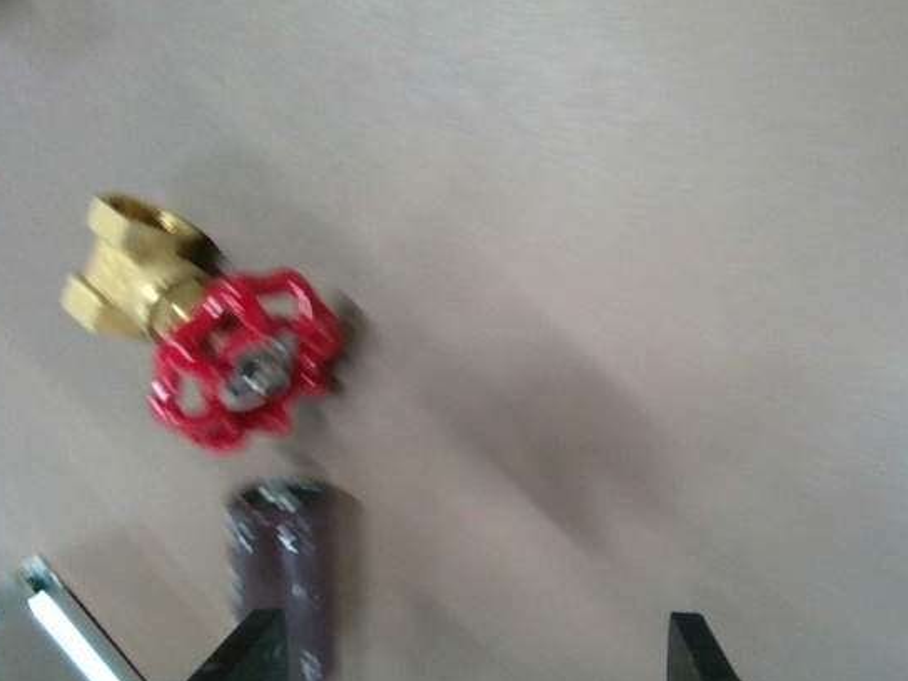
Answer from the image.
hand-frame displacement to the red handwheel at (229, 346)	left 5.6 centimeters, then up 7.6 centimeters, then back 0.8 centimeters
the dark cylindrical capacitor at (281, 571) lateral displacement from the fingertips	left 5.8 centimeters
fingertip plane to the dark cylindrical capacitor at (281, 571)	2.2 centimeters
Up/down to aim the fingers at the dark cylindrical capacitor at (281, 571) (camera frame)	up
